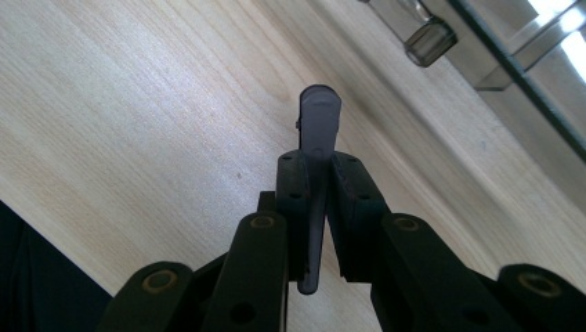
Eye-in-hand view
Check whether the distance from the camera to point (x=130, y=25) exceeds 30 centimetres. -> no
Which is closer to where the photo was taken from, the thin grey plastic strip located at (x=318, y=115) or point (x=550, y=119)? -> the thin grey plastic strip located at (x=318, y=115)
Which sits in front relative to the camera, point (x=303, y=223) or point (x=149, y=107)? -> point (x=303, y=223)
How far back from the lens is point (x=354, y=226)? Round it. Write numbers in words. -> seven centimetres
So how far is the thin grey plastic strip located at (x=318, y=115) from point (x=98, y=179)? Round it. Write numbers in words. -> eleven centimetres
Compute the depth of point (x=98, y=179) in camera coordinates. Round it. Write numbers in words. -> fourteen centimetres
